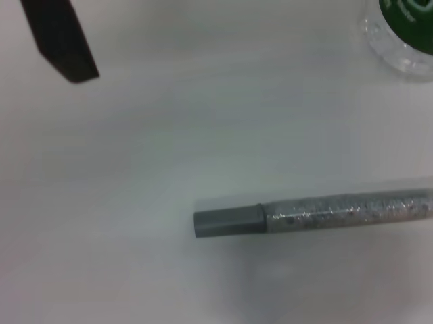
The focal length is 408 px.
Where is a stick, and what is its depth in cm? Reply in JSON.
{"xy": [318, 213], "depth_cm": 18.8}
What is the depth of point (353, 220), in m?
0.190
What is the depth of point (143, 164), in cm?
20.0
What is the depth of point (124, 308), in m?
0.186
